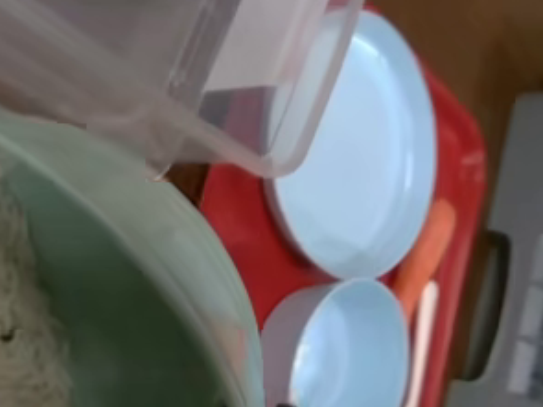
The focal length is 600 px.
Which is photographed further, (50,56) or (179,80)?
(179,80)

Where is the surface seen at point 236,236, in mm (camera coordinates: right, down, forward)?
(-21, 20, 356)

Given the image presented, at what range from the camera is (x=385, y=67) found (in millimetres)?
451

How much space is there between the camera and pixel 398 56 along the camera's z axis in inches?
17.68

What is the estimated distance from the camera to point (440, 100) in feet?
1.68

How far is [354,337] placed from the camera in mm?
415

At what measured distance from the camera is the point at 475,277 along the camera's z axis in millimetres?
580

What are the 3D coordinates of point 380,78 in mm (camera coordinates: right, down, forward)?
(81, -94, 451)

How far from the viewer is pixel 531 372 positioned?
520 mm

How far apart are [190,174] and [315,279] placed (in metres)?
0.13

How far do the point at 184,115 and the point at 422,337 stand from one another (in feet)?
1.15

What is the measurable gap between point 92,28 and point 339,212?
8.22 inches

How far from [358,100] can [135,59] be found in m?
0.18

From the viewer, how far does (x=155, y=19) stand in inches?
12.28

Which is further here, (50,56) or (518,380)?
(518,380)

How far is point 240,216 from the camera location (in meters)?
0.36

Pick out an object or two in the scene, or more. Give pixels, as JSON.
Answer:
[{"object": "pale blue-green bowl", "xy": [43, 256]}]

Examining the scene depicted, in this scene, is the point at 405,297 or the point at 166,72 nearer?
the point at 166,72
